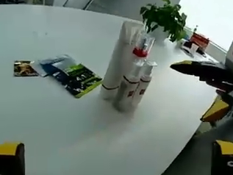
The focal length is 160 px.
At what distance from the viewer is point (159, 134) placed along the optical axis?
33.3 centimetres

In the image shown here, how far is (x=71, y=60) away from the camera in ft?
1.485

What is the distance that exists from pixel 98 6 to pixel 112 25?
2864 mm

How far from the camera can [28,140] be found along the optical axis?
21.6 cm

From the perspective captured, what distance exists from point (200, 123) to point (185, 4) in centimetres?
251.8

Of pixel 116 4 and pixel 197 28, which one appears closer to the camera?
pixel 197 28

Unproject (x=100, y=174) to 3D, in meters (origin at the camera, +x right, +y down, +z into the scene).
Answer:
(-0.026, 0.139, 0.218)

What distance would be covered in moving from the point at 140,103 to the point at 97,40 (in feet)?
1.325

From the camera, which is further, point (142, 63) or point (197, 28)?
point (197, 28)

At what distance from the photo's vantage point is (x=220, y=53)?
1974mm

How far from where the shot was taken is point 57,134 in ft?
0.821

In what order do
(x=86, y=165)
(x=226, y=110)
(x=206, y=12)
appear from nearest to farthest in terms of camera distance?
(x=226, y=110) → (x=86, y=165) → (x=206, y=12)

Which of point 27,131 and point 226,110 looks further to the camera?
point 27,131

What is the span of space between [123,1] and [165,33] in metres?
2.351

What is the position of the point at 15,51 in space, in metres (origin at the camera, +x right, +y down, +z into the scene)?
(-0.309, -0.103, 0.389)

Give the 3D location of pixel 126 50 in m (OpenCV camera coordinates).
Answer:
(0.019, -0.074, 0.306)

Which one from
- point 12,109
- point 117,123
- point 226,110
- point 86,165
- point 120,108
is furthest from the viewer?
point 120,108

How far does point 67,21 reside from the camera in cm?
76.3

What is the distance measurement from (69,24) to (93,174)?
726 mm

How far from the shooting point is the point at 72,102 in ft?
1.067

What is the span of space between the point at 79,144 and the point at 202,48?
170.9 centimetres

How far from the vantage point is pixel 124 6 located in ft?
9.662

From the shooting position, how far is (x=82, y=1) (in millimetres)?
1289
